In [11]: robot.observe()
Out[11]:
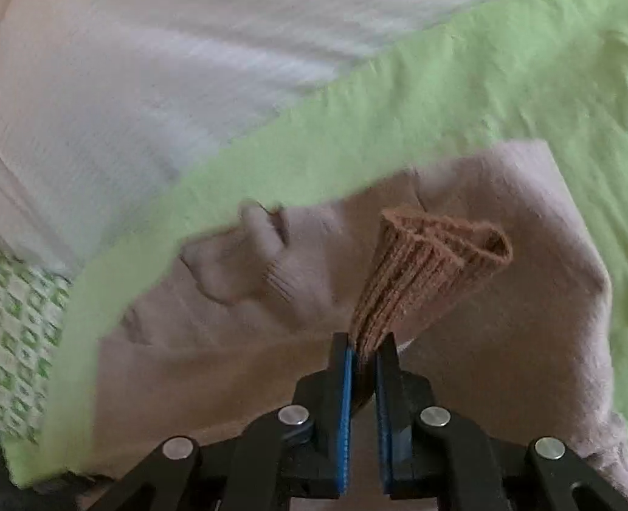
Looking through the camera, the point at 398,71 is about 12.1 inches away.
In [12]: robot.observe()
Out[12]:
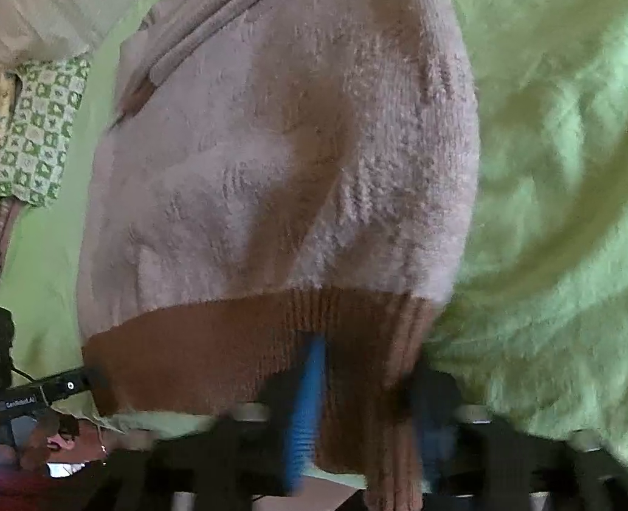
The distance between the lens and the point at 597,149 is 3.8 inches.
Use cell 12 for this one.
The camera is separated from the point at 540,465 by 2.3 inches.
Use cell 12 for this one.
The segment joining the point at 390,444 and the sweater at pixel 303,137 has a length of 5.8 inches.
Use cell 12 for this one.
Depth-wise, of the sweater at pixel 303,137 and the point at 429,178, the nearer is the point at 429,178.
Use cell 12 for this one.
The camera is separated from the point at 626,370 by 3.2 inches.
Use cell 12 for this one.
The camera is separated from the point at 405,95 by 5.1 inches.
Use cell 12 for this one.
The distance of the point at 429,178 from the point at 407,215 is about 0.6 inches.
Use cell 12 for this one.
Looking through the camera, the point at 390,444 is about 4.0 inches away.
